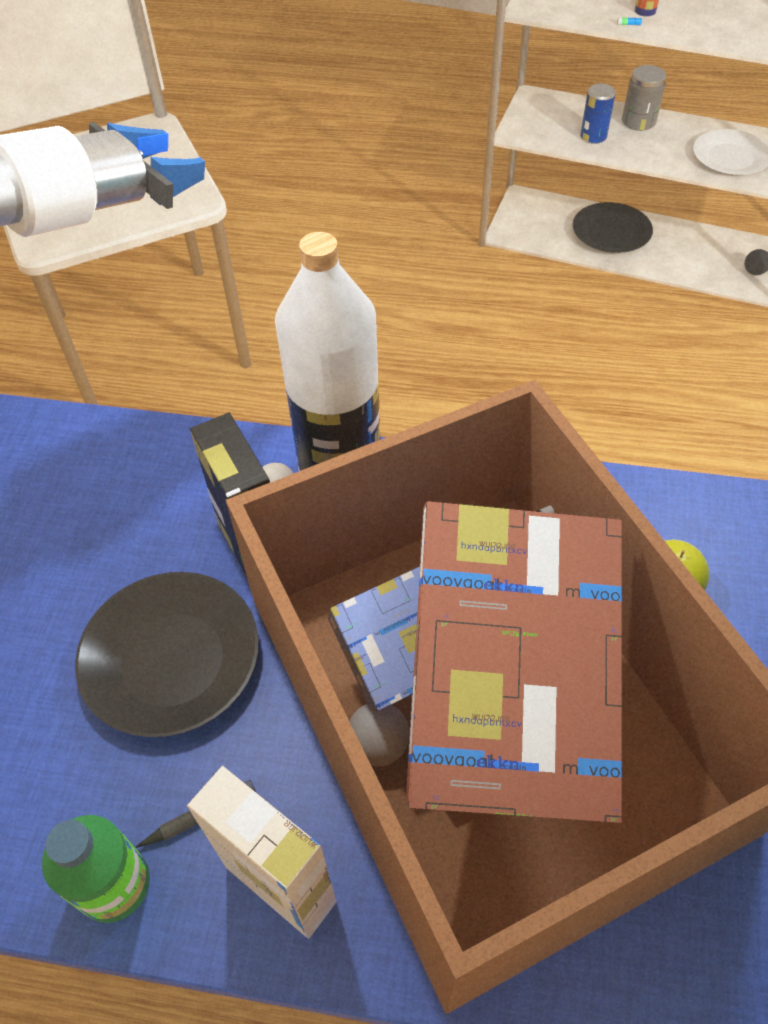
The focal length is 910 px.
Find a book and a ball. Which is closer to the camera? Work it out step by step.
Book: at (518, 665), depth ≈ 68.6 cm
Ball: at (381, 733), depth ≈ 76.1 cm
Depths: 68.6 < 76.1
Closer to the camera: book
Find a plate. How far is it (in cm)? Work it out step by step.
Position in the image: (166, 654)
Edge pixels: (82, 696), (251, 612)
Span in the image = √((251 − 82)² + (696 − 612)²) = 189 px
True span ≈ 16.8 cm
Distance = focal length × true span / span in the image = 910 × 16.8 / 189 = 80.9 cm
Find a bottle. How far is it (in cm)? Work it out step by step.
Position in the image: (328, 357)
Edge pixels: (280, 355), (376, 340)
Span in the image = √((376 − 280)² + (355 − 340)²) = 97 px
True span ≈ 8.5 cm
Distance = focal length × true span / span in the image = 910 × 8.5 / 97 = 79.7 cm
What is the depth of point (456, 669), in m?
0.68
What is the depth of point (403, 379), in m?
2.23
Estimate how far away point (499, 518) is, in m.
0.71
